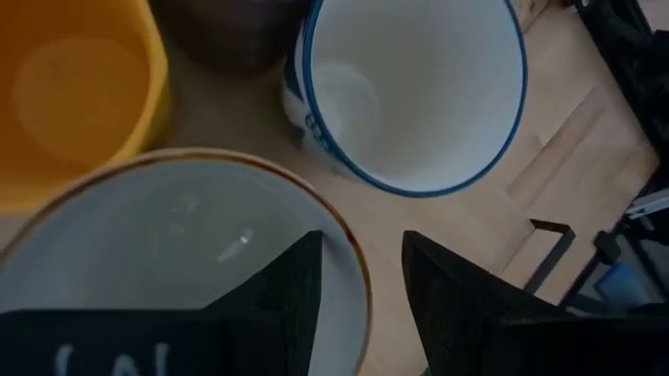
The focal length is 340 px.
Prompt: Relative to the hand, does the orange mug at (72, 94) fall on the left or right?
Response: Left

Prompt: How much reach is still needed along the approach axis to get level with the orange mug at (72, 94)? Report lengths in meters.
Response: 0.073 metres

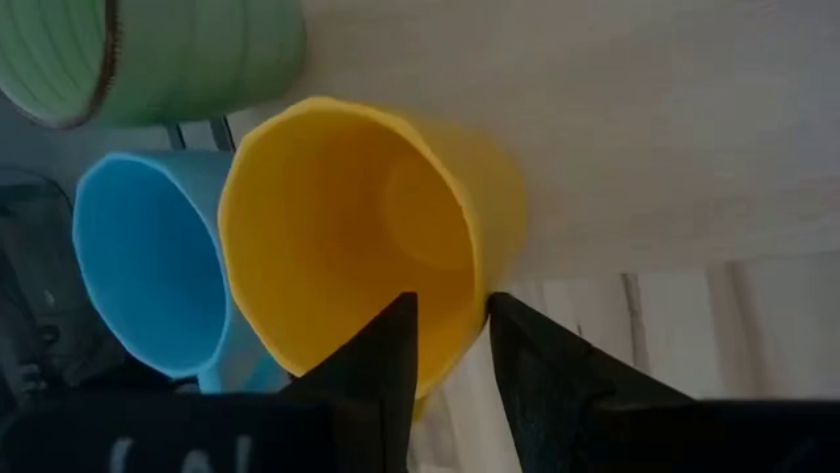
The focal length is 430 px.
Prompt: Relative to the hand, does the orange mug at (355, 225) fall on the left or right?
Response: Left

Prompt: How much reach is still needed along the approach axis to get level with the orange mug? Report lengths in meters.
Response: 0.060 metres

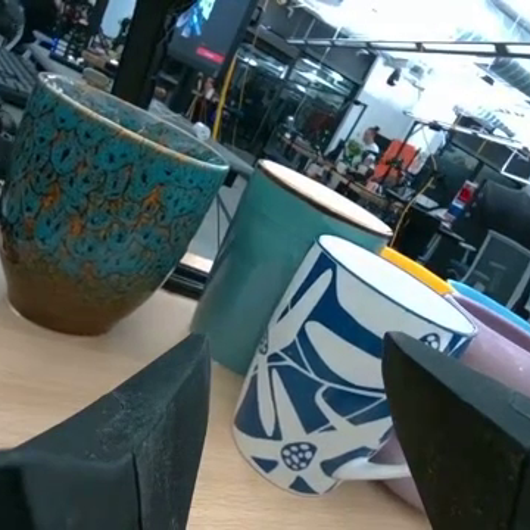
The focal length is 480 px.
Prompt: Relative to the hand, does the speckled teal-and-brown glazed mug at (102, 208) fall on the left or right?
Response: Left

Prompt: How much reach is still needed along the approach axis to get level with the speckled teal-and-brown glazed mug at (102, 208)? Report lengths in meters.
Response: 0.103 metres

